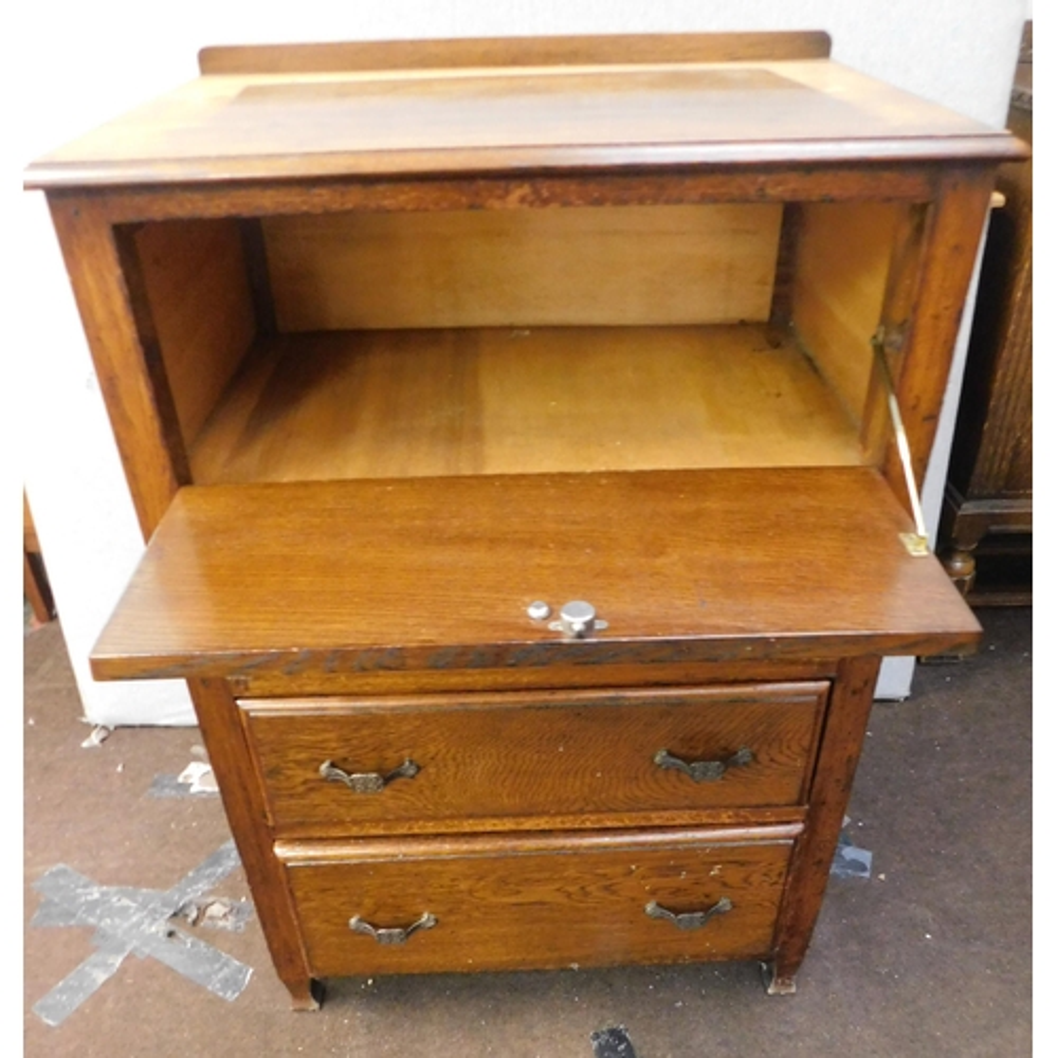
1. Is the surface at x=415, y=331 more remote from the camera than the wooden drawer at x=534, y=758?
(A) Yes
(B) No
A
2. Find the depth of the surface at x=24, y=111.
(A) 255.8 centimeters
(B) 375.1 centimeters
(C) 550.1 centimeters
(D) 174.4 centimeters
D
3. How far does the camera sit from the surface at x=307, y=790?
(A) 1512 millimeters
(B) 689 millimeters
A
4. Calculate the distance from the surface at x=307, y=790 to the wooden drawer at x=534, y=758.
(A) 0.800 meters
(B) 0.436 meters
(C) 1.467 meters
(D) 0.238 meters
D
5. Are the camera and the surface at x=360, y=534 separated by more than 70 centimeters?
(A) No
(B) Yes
B
